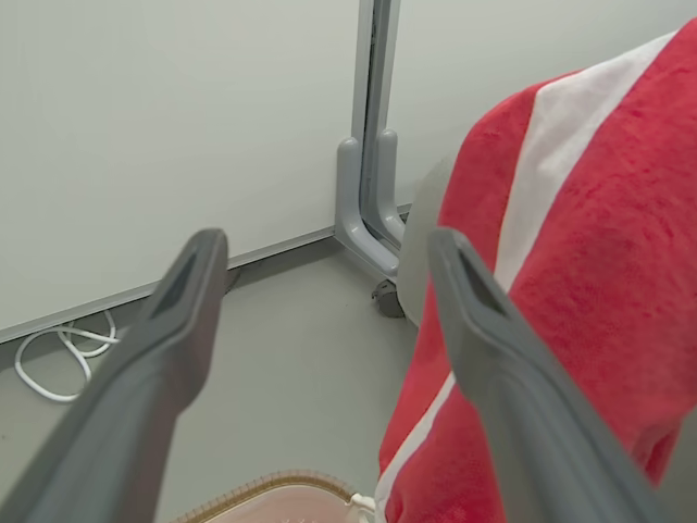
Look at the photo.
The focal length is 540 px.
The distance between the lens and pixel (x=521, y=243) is 7.4 in.
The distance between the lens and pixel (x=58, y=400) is 27.4 in.
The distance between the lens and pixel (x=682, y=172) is 6.0 in.
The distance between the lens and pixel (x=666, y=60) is 6.3 in.
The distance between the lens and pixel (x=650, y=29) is 45.2 in.
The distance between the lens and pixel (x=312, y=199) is 34.4 in.
